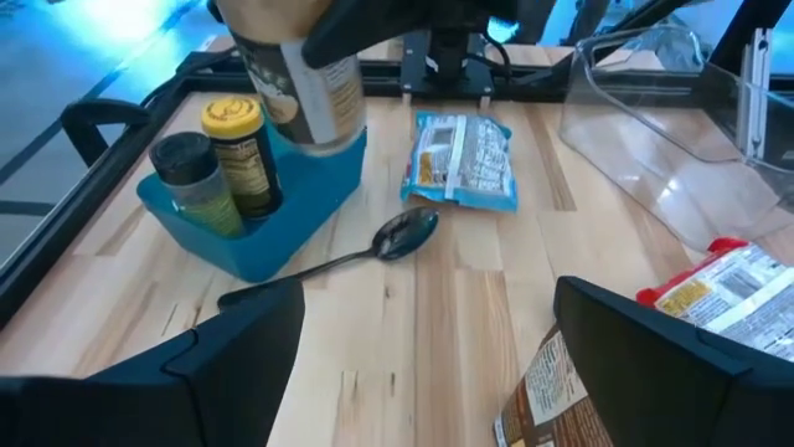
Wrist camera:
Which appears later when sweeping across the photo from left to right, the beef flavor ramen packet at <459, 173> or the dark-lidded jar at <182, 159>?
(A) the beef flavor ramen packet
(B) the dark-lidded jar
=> (A)
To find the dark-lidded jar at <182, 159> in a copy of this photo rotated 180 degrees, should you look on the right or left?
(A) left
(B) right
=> (B)
